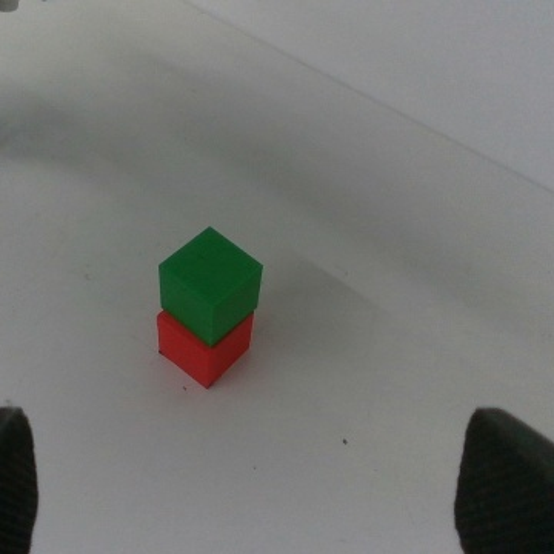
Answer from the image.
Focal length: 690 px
- end effector to the green cube axial: 32.5 centimeters
- L/R offset to the green cube: Left by 0.5 centimeters
